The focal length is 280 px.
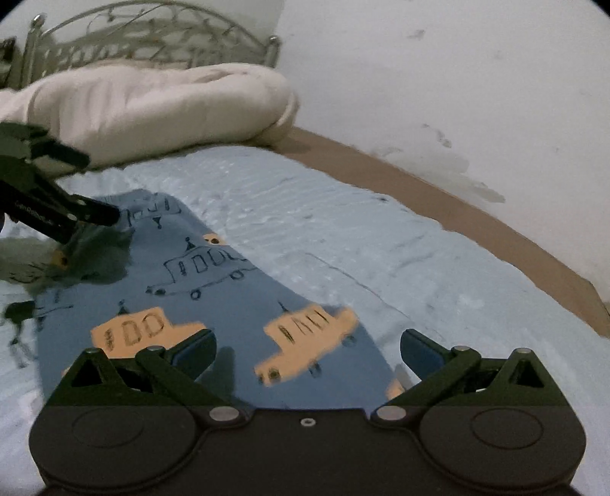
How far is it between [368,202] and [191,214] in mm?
335

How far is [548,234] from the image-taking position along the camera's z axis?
0.898 meters

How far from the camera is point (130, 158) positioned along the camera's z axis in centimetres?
44.6

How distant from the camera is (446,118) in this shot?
3.487 feet

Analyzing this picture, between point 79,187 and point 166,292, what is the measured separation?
12.54 inches

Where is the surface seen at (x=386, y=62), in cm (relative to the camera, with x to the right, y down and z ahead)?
(39.1, -99.1, 113.6)

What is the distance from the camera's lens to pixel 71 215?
0.466ft

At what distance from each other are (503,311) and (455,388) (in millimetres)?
303

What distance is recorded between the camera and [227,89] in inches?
23.69

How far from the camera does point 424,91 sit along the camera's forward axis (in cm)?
108.0

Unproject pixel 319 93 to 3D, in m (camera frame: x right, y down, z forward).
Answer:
(0.061, -0.963, 1.438)

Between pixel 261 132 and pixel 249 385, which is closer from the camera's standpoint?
pixel 249 385

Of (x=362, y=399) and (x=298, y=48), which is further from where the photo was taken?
(x=298, y=48)

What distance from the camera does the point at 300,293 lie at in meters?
0.257

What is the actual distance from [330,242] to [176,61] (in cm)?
149.0

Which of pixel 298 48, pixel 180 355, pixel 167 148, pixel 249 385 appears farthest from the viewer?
pixel 298 48

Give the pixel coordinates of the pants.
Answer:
[229, 290]

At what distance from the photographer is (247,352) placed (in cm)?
16.8
